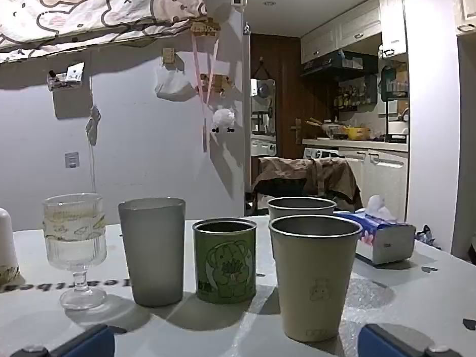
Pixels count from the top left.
Q: Please, the length of the green cup near (224, 242)?
A: Roughly 102 mm at its longest.
Q: how wide would u say the green cup near (224, 242) is
A: Looks like 67 mm.
Q: Where along the depth axis is the green cup near (224, 242), counting from the camera?
A: The camera is 399 mm from the green cup near (224, 242).
Q: depth from camera for the tissue box near (384, 242)
A: Roughly 510 mm.
